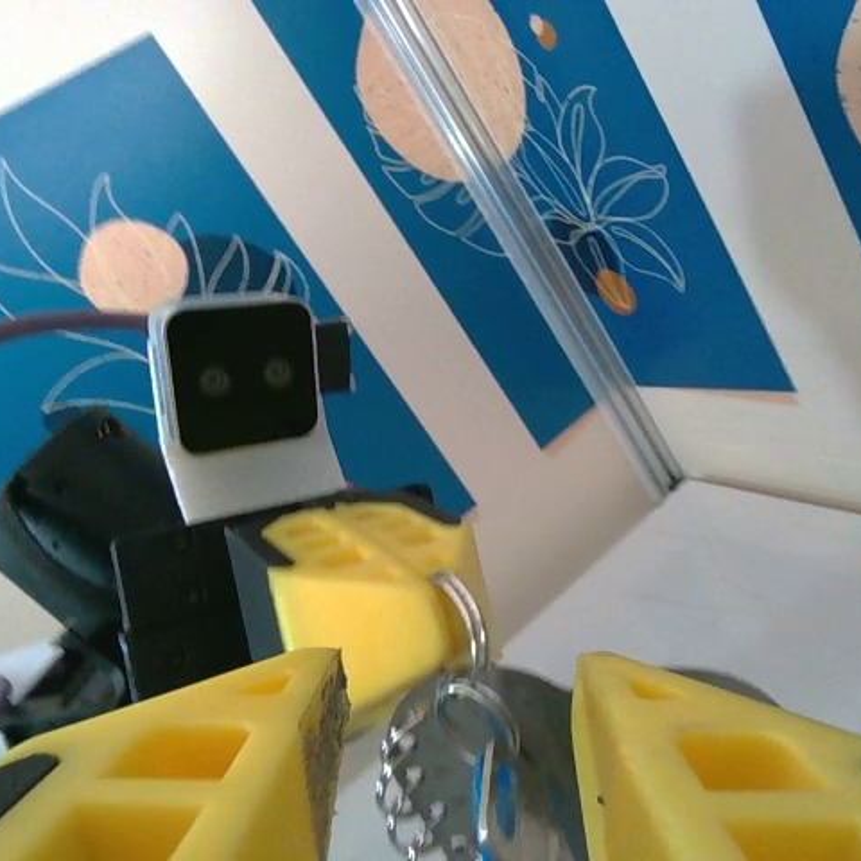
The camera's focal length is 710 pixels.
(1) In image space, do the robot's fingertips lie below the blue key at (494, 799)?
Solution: No.
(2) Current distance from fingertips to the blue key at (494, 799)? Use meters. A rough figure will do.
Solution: It measures 0.04 meters.
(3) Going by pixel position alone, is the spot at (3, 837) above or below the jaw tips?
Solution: The spot at (3, 837) appears below the jaw tips in the image.
